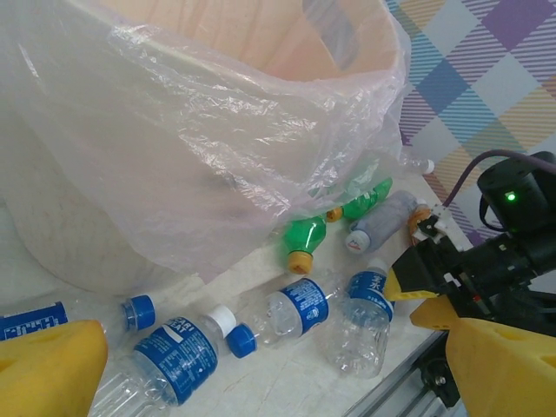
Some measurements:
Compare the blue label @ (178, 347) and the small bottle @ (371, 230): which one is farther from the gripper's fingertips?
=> small bottle
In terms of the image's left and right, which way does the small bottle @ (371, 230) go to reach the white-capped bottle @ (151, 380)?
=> left
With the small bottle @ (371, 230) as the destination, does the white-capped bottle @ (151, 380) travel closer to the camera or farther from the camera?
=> farther
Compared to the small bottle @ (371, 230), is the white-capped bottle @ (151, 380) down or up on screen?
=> down
